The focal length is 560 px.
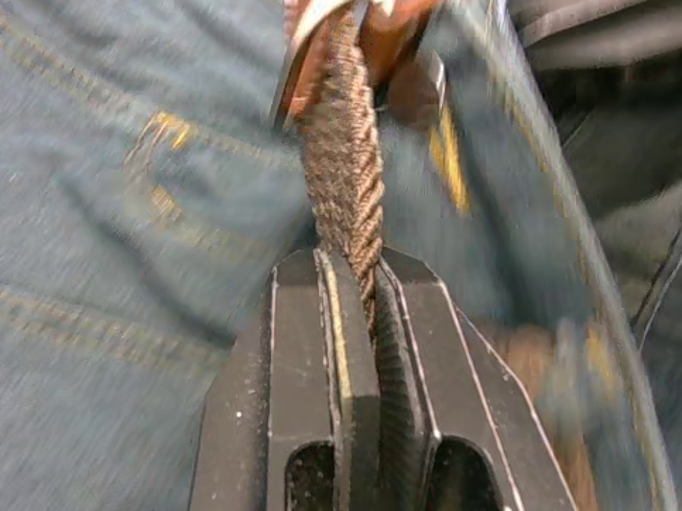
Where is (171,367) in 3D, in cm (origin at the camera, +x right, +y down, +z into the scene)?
(-5.1, 3.4, 16.7)

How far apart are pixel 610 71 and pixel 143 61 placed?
0.18 meters

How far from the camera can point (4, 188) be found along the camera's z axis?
19.9 centimetres

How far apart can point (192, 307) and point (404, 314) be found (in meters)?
0.12

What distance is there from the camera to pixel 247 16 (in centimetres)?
23.3

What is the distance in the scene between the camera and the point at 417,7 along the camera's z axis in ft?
0.33

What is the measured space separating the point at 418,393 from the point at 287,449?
0.02m

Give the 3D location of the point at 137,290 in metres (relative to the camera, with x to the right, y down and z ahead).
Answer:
(-0.066, 0.011, 0.179)

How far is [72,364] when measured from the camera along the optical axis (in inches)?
6.62

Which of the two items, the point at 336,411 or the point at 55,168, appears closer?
the point at 336,411

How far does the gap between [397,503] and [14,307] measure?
15.9 cm

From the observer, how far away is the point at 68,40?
231mm

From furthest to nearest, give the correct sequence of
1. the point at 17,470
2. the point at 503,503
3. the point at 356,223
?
the point at 17,470 > the point at 356,223 > the point at 503,503

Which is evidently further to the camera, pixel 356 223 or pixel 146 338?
pixel 146 338

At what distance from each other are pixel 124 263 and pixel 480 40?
0.13 metres

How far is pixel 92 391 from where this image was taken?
0.16 meters

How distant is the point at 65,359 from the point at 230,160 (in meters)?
0.09

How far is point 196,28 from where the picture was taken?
0.752ft

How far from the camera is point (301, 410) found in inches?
2.39

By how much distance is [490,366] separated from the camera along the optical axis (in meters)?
0.07

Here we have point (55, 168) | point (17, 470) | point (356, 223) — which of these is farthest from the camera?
point (55, 168)

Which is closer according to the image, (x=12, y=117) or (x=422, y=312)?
(x=422, y=312)

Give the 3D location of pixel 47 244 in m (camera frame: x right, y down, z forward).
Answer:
(-0.101, -0.004, 0.188)
